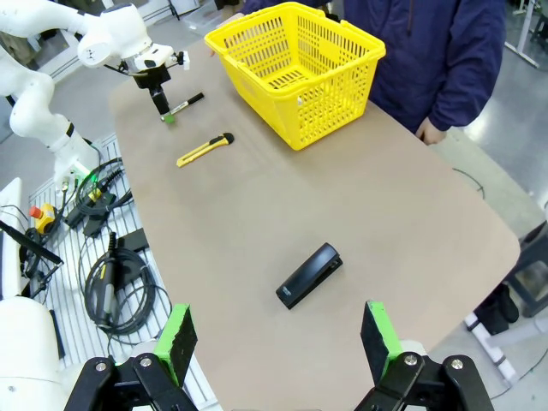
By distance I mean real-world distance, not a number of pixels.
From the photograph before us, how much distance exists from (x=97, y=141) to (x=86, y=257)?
50.9 cm

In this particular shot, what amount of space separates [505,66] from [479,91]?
2361mm

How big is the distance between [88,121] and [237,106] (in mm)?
2519

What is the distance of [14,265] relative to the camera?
29.63 inches

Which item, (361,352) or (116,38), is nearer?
(361,352)

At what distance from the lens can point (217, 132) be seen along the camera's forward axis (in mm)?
727

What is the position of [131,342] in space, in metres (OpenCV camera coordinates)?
(-0.338, 0.306, 0.638)

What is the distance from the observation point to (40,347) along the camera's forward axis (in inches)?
12.19

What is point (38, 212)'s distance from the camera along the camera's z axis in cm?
81.9

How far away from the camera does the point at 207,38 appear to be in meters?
0.628

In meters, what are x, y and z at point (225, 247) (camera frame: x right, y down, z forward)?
(-0.090, 0.065, 0.564)

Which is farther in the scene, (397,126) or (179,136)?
(179,136)

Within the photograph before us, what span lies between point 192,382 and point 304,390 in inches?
11.52

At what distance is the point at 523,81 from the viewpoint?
187.8cm

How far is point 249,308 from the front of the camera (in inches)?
19.55

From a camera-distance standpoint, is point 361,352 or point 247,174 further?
point 247,174

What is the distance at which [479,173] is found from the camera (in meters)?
1.550

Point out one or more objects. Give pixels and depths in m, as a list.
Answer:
- stapler (308, 274): 0.460 m
